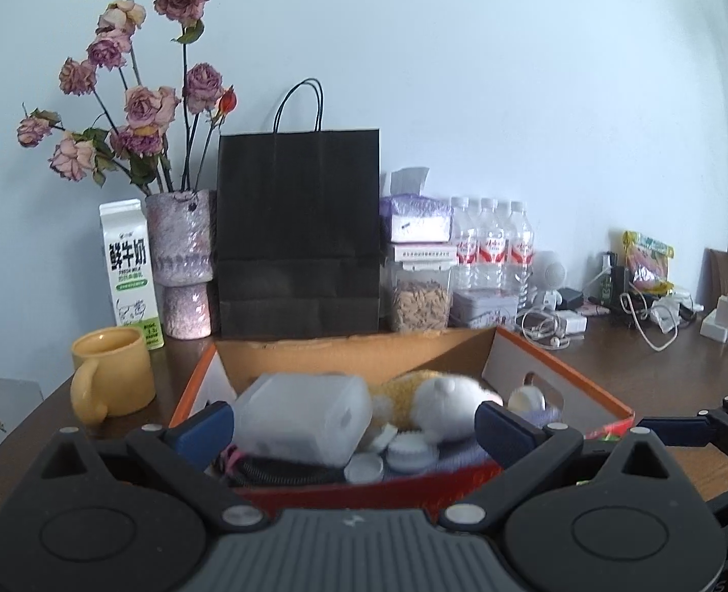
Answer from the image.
Comparing the milk carton seen at (x=130, y=276) with the translucent plastic container seen at (x=301, y=419), the nearer to the camera is the translucent plastic container.
Of the black paper bag seen at (x=299, y=236) and the yellow mug seen at (x=112, y=373), the lower depth value goes to the yellow mug.
Going straight from the yellow mug seen at (x=112, y=373) to the translucent plastic container seen at (x=301, y=419) covers 9.5 inches.
